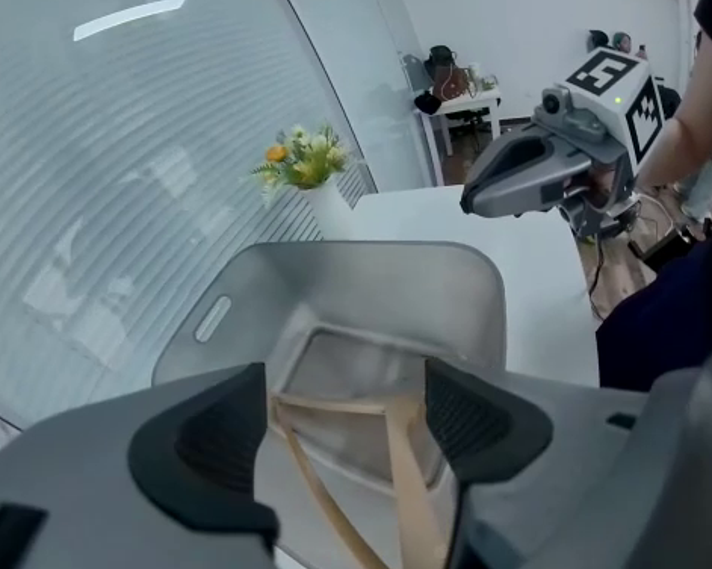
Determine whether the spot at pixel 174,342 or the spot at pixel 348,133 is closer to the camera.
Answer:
The spot at pixel 174,342
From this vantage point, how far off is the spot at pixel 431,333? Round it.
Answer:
34 cm
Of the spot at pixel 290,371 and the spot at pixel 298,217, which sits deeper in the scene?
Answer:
The spot at pixel 298,217
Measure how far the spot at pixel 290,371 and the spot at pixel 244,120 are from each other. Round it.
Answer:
55 cm
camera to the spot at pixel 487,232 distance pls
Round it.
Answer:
48 cm
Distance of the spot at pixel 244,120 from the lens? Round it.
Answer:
39 cm
